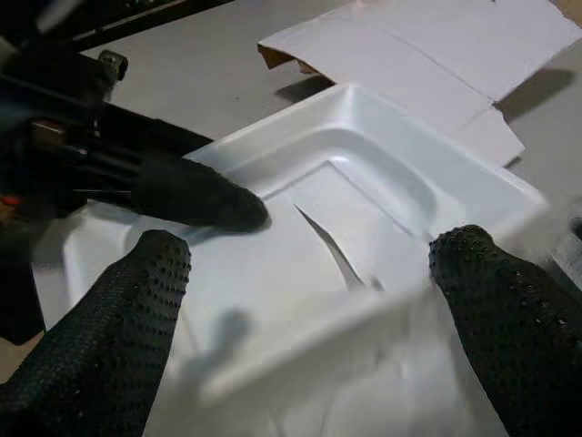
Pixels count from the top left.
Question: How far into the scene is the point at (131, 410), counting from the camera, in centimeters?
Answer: 6.4 cm

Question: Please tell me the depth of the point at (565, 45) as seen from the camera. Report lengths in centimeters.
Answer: 19.6 cm

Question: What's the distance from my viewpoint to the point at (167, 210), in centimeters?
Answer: 15.2 cm

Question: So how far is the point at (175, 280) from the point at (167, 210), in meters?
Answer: 0.071 m

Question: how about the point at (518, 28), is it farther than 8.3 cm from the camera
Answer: yep

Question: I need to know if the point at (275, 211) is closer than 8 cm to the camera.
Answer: nope

